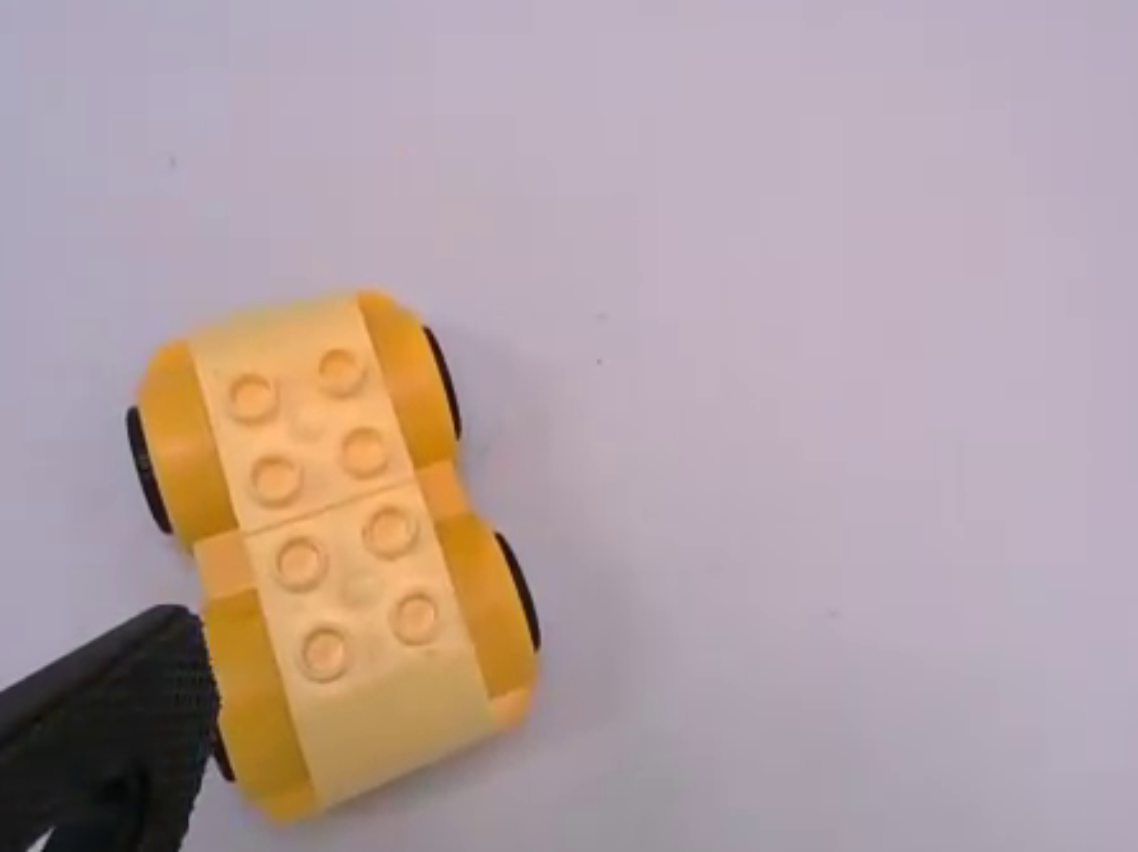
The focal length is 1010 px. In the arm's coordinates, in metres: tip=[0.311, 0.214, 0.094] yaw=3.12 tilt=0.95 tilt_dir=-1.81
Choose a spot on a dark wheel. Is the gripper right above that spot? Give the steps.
Dark wheel: pixel (131, 419)
Going straight down, the gripper lands at: (513, 731)
Offset right in the picture ≈ -0.079 m
Offset up in the picture ≈ 0.052 m
Picture right, in the arm's axes = (cos(yaw), sin(yaw)) = (cos(3.12), sin(3.12)) = (-1.000, 0.022)
Picture up, in the arm's axes = (-sin(yaw), cos(yaw)) = (-0.022, -1.000)
Move = offset right × picture right + offset up × picture up = -0.079 × (-1.000, 0.022) + 0.052 × (-0.022, -1.000) = (0.078, -0.054) m
Goal = tip + move = (0.311, 0.214) + (0.078, -0.054) = (0.389, 0.160) m
Distance to move = √(0.078² + (-0.054)²) = 0.095 m
Lined up (within 0.02 m)? 0.095 ≥ 0.02, so no
